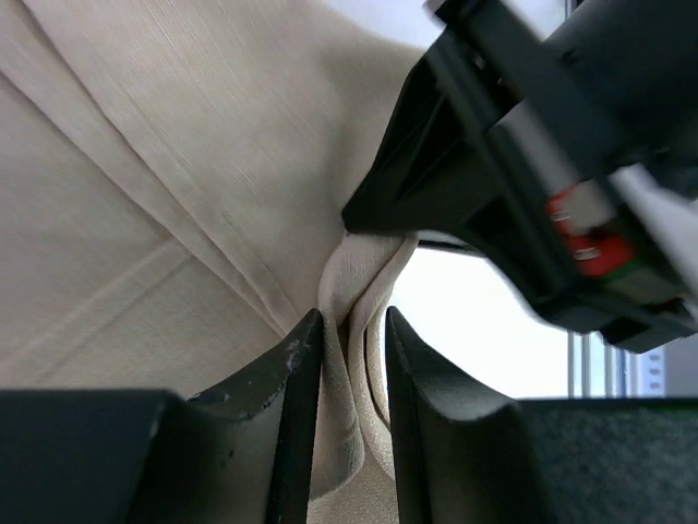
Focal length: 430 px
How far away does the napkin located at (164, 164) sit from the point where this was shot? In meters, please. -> 0.155
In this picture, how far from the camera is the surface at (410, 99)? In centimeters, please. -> 15.1
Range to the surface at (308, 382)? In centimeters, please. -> 10.5
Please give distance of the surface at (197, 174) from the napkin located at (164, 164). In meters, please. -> 0.012
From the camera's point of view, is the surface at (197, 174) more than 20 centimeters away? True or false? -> false
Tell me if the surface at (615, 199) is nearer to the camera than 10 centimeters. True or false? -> true
